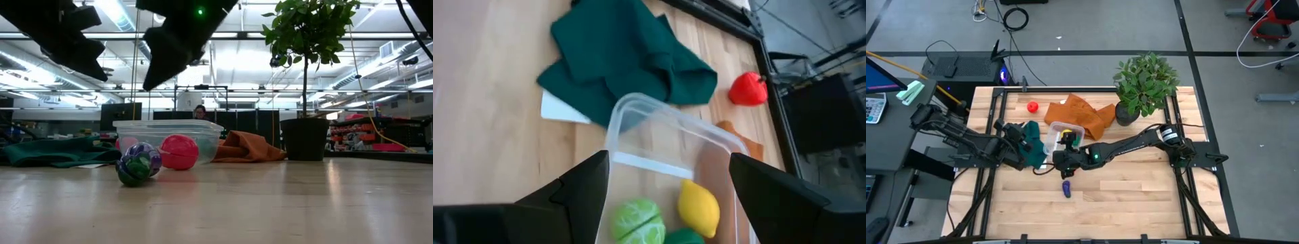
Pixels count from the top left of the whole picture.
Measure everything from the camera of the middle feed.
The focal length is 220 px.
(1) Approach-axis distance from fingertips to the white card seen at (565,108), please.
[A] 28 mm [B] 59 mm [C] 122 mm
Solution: [C] 122 mm
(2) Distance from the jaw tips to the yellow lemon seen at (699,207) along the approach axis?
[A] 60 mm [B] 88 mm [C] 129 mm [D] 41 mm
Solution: [B] 88 mm
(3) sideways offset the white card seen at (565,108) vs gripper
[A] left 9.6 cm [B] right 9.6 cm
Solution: [A] left 9.6 cm
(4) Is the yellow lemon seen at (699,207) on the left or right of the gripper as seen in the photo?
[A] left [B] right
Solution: [B] right
